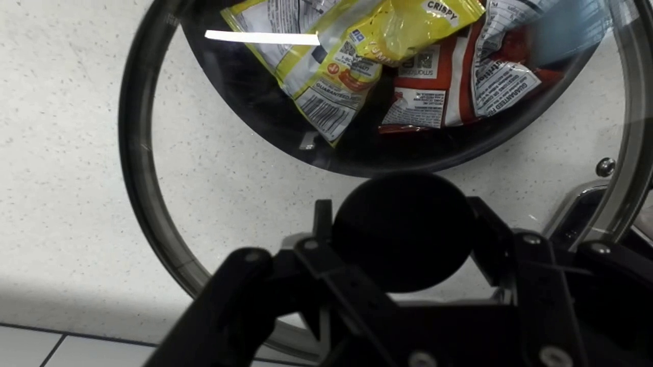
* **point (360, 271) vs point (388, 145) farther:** point (388, 145)
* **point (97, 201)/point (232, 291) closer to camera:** point (232, 291)
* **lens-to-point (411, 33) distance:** 24.2 centimeters
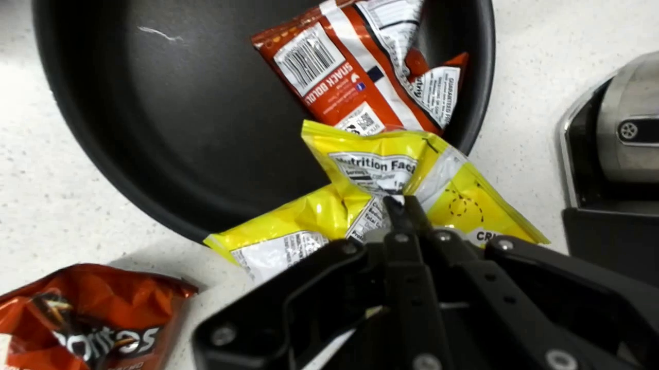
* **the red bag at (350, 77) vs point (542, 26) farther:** point (542, 26)
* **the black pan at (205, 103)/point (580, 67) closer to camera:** the black pan at (205, 103)
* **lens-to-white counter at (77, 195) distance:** 25.1 centimeters
